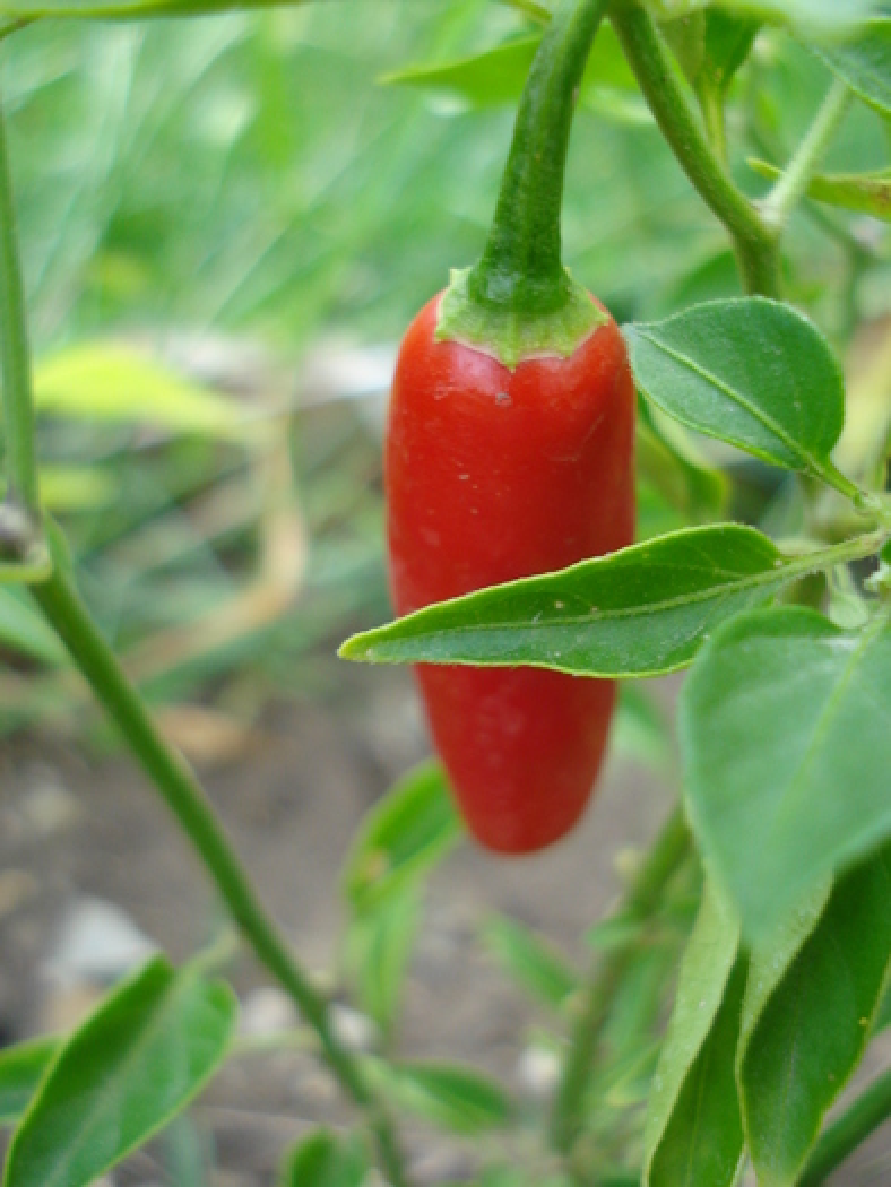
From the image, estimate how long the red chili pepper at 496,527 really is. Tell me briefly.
About 5.9 centimeters.

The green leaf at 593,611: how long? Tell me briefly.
About 4.2 centimeters.

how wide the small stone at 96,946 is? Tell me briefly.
2.0 centimeters, roughly.

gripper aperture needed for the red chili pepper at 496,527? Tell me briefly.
About 2.5 centimeters, judging by the image.

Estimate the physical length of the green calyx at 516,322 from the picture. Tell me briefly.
1.7 centimeters end to end.

